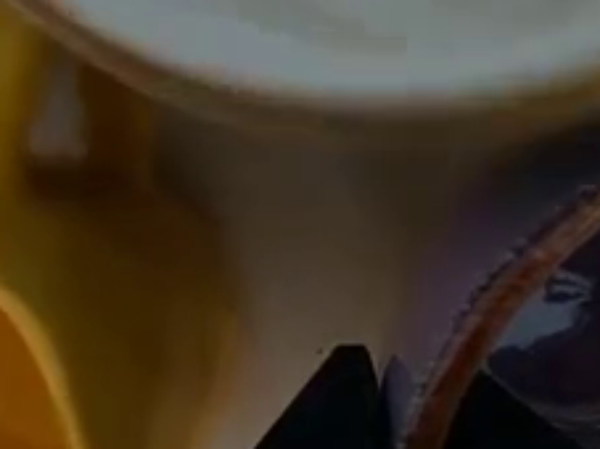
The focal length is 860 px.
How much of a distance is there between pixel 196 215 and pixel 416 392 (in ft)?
0.379

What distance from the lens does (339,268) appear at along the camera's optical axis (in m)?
0.186

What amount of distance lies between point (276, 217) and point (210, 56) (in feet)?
0.406

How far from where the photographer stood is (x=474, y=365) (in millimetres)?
78

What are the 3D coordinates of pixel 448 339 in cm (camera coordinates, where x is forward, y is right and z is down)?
(8.0, 1.4, 1.1)

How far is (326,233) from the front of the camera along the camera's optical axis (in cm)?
18.6

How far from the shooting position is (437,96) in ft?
0.204

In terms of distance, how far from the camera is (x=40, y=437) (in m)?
0.200

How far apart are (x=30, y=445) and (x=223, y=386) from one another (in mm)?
47

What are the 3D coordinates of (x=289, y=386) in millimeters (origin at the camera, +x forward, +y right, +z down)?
(192, -2, 37)

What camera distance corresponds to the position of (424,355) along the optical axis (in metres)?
0.084

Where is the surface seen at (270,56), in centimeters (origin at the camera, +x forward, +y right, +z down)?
(6.4, -0.2, -1.2)

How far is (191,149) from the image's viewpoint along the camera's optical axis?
0.189 metres

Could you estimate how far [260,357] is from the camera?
0.631 feet

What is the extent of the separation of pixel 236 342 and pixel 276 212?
0.101 feet

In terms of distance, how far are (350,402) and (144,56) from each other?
4.1 cm

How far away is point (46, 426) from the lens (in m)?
0.200
